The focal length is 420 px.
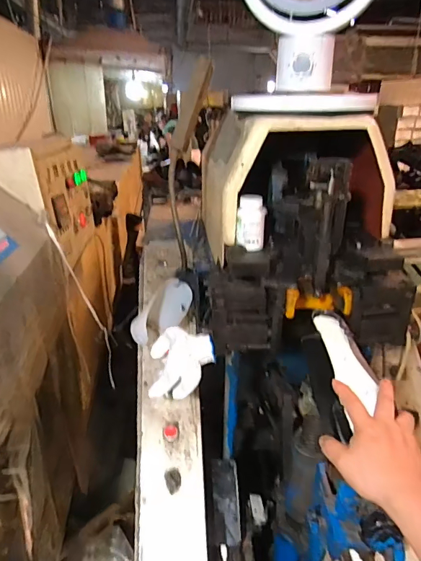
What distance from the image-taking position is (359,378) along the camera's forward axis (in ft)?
1.893

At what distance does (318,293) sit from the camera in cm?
71.0

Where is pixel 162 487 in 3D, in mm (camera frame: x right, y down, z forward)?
(-95, 411, 826)

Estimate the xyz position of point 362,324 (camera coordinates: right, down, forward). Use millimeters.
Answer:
(276, 79, 752)

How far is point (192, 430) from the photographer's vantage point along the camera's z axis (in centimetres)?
87.1

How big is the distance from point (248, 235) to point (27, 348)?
413 mm

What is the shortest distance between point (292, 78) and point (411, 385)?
70.3cm

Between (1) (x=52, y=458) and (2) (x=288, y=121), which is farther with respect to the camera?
(1) (x=52, y=458)

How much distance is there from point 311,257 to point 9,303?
0.483m

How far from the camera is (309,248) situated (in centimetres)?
70.6

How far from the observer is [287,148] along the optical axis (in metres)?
0.801

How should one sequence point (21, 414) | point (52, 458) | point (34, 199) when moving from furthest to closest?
point (34, 199)
point (52, 458)
point (21, 414)

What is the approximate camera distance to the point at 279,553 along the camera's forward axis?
0.949m

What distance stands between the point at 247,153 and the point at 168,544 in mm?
727

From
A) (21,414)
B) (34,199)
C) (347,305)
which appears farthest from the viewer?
(34,199)

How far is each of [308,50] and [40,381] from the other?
28.89 inches

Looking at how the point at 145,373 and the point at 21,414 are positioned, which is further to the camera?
the point at 145,373

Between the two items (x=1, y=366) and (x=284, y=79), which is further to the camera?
(x=284, y=79)

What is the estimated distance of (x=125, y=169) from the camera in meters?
2.693

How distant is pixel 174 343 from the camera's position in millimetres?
757

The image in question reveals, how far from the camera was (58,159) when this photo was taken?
101.6cm

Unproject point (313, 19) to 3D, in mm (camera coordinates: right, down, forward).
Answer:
(177, -450, 716)

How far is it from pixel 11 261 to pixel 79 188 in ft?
1.692
